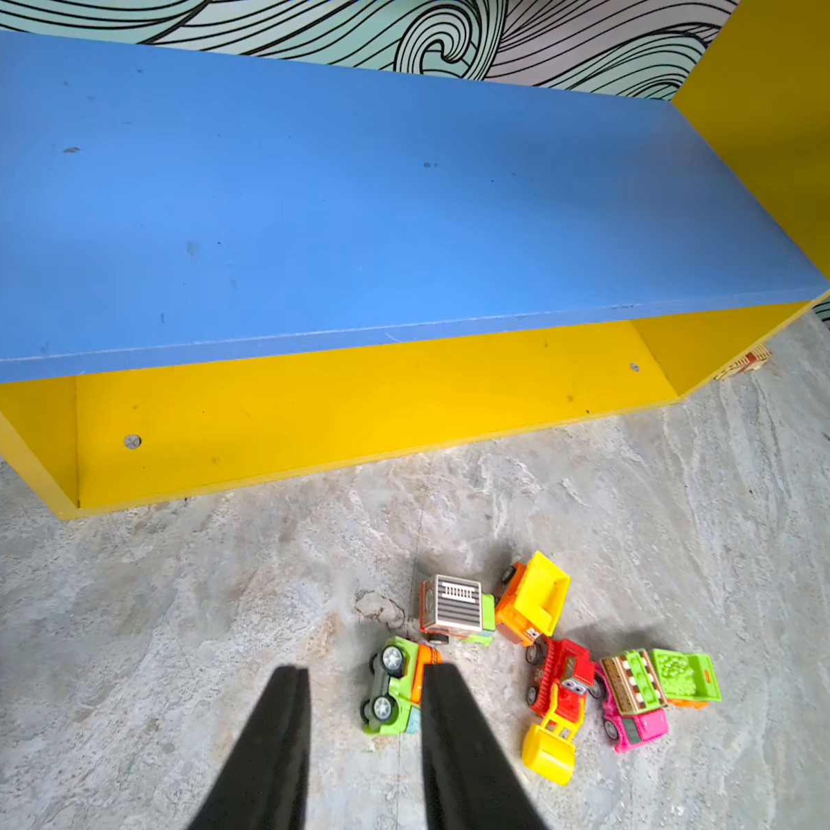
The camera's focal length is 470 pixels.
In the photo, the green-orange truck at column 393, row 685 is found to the right of the gripper.
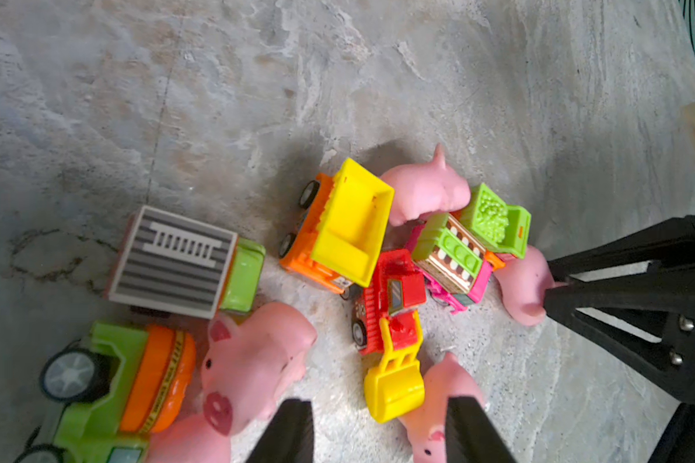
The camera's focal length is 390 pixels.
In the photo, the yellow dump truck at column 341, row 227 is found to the left of the gripper.
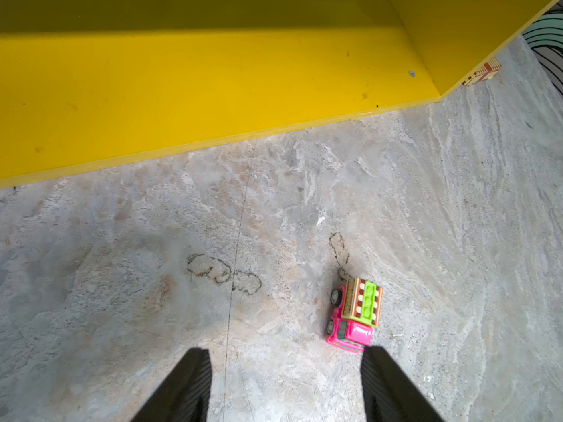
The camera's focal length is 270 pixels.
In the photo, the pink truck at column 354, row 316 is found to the right of the gripper.
